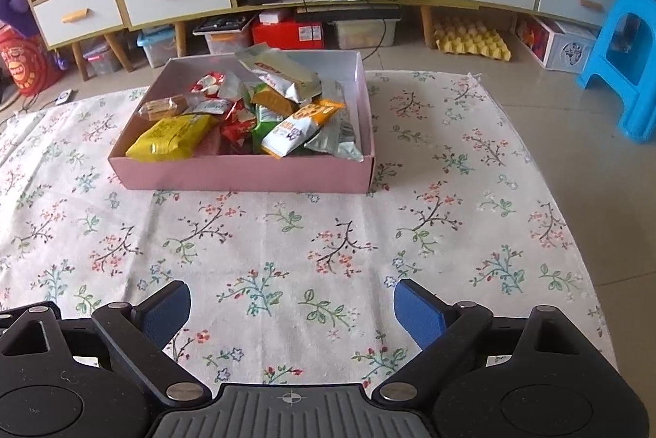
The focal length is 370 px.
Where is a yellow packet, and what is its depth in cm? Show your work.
Location: (304, 123)
Edges: (265, 151), (335, 102)
Size in the image = √((335 − 265)² + (151 − 102)²) = 85 px
Real size ≈ 7.4 cm
Distance = focal length × real size ÷ size in the image = 370 × 7.4 ÷ 85 = 32.2 cm
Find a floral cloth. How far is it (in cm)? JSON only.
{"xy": [291, 277], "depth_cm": 27.6}
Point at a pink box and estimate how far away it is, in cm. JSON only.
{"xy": [307, 174], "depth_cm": 31.4}
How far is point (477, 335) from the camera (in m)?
0.07
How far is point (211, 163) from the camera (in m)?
0.31
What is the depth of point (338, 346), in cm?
23.7
